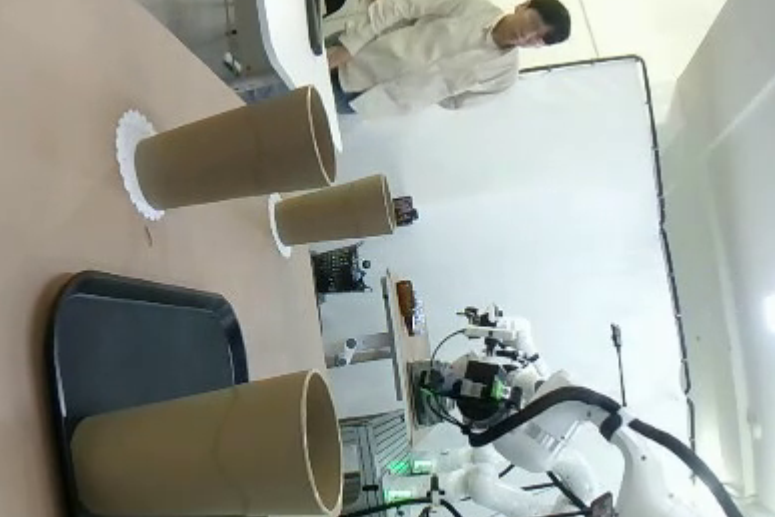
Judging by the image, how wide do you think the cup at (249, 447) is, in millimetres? 72 millimetres
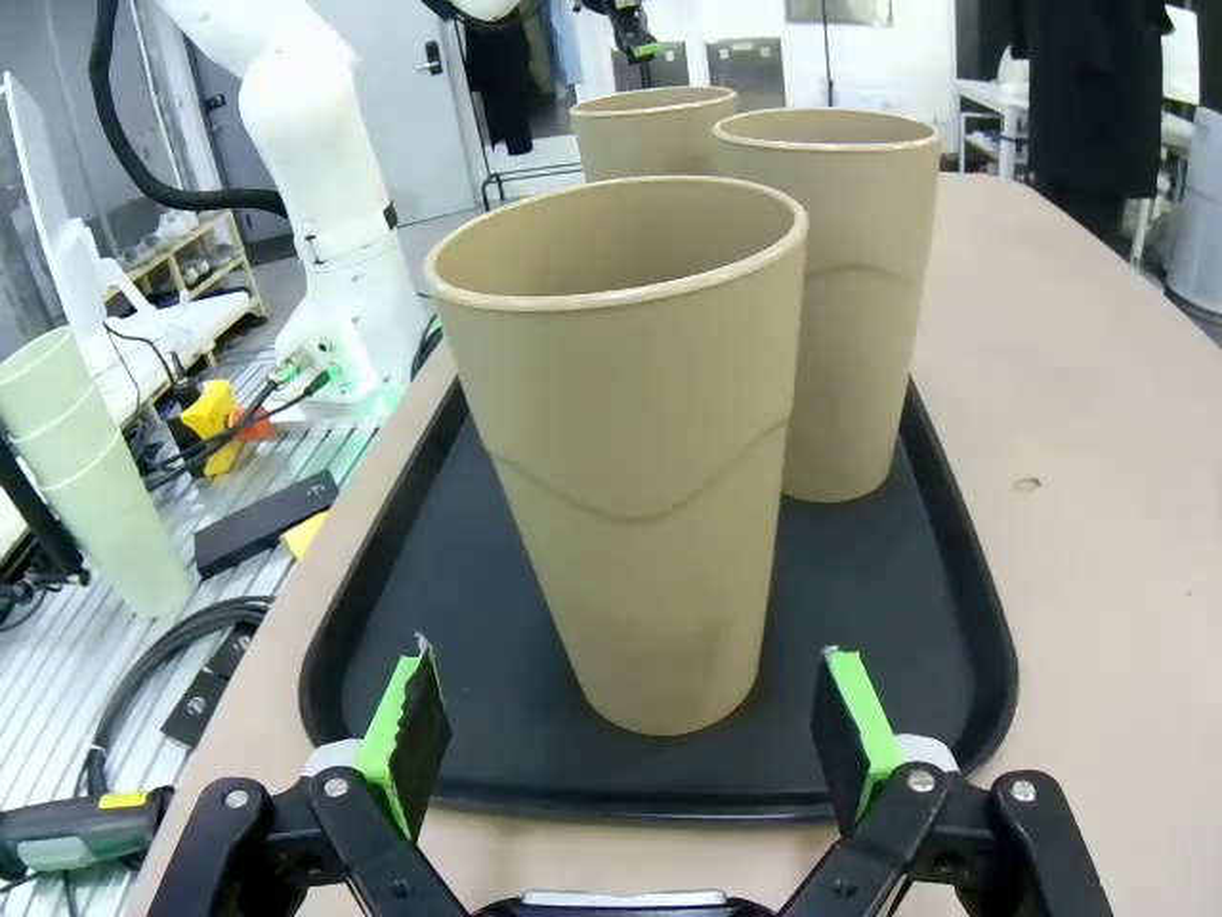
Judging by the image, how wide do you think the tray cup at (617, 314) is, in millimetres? 70 millimetres
